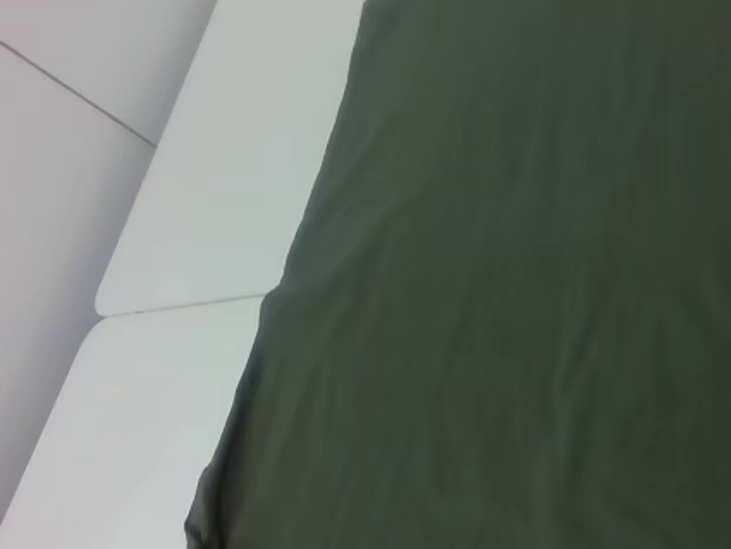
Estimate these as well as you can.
What's the distance from my viewpoint to the spot at 473,98? I need it in meters. No need to be exact. Tell me briefly.
0.63 m, roughly.
How far are the spot at 599,460 and the cloth at 635,331 from each other? I need it in meters. No need to be exact. Tell me briefly.
About 0.06 m, straight-line.
Camera-to-spot at 362,0 range? I need it in meters. No need to be exact. Tell me briefly.
About 0.80 m from the camera.
